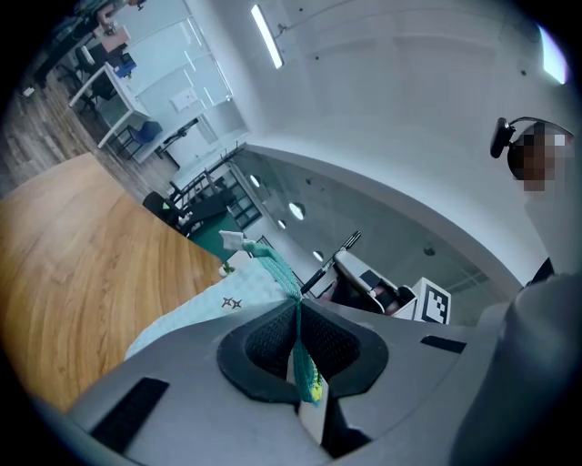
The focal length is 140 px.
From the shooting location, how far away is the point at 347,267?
0.188 metres

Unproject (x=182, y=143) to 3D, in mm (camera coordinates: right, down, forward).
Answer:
(-4252, -3346, 3728)

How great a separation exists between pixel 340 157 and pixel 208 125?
5.256 metres

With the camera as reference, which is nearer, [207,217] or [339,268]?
[339,268]

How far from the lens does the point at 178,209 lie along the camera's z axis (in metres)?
1.051

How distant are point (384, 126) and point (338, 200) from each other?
2.246 m

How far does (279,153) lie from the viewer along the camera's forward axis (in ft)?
6.922

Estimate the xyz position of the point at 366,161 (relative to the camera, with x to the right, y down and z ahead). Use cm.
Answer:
(75.2, -77.1, 130.0)

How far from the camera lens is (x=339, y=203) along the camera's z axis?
3.863m

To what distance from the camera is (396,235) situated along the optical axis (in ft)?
9.347

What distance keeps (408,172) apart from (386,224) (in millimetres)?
2167

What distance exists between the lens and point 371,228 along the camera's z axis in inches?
136.71

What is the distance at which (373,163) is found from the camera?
1253mm

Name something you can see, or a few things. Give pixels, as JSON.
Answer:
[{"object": "pen", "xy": [331, 261]}, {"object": "pouch", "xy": [281, 267]}]

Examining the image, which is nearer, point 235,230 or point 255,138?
point 235,230

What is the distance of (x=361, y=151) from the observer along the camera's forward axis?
1.448 meters

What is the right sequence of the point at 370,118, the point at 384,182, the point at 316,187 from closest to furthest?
the point at 384,182, the point at 370,118, the point at 316,187

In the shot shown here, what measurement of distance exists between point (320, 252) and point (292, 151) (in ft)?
17.206
